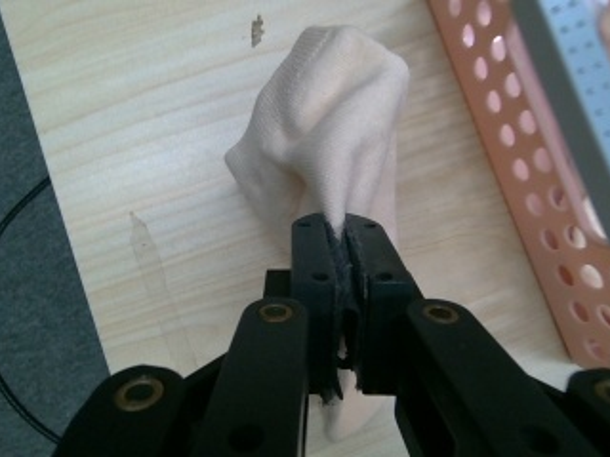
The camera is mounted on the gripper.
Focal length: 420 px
What distance separates the pink basket at (561,237) from the camera? 16 cm
What distance separates the beige cloth at (326,122) from the camera? 12 cm
What distance separates the spot at (223,298) from the camera? 18 cm
What distance separates the spot at (35,113) from the camera? 19 cm
What distance separates the spot at (349,107) from the camera? 12 cm
What distance separates the spot at (466,122) from the camera? 19 cm
Report the depth value at the spot at (21,328). 78 cm
How far back from the lens is the spot at (39,435)? 76 cm
